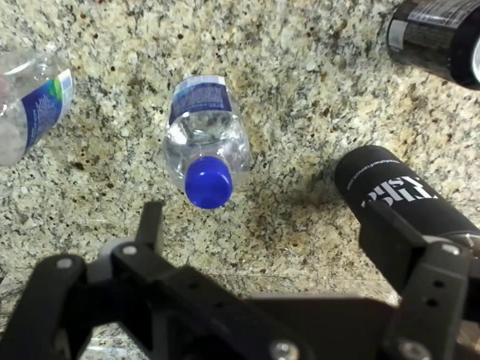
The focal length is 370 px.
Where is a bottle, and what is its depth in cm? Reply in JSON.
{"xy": [3, 99], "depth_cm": 25.2}
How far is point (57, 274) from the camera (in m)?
0.102
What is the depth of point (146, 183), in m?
0.432
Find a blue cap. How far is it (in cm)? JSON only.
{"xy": [207, 178], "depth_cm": 22.9}
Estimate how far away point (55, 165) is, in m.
0.421
